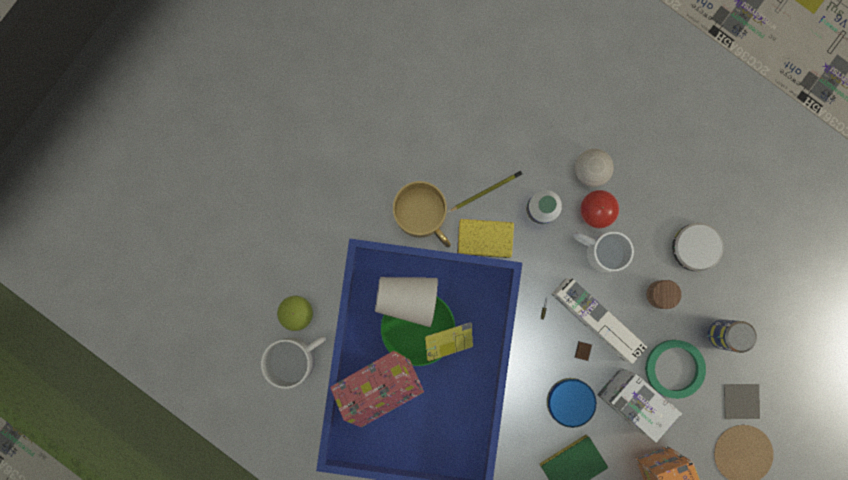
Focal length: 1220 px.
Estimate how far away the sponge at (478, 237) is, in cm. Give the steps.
True span ≈ 9.4 cm
Endpoints: (458, 236), (512, 240)
Span in pixels = sqrt((512 - 458)^2 + (240 - 236)^2) = 54 px
Depth = focal length * true span / span in pixels = 1220 * 9.4 / 54 = 212.4 cm
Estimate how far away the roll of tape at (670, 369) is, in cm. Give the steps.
True span ≈ 10.5 cm
Endpoints: (645, 369), (705, 369)
Span in pixels = 705 - 645 = 60 px
Depth = focal length * true span / span in pixels = 1220 * 10.5 / 60 = 213.5 cm
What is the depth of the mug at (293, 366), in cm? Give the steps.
True span ≈ 8.3 cm
Endpoints: (292, 338), (295, 385)
Span in pixels = sqrt((295 - 292)^2 + (385 - 338)^2) = 47 px
Depth = focal length * true span / span in pixels = 1220 * 8.3 / 47 = 215.4 cm
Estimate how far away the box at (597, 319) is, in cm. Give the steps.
True span ≈ 17.9 cm
Endpoints: (560, 285), (638, 356)
Span in pixels = sqrt((638 - 560)^2 + (356 - 285)^2) = 105 px
Depth = focal length * true span / span in pixels = 1220 * 17.9 / 105 = 208.0 cm
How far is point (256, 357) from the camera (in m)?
2.158
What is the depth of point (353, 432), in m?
2.149
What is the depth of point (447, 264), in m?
2.162
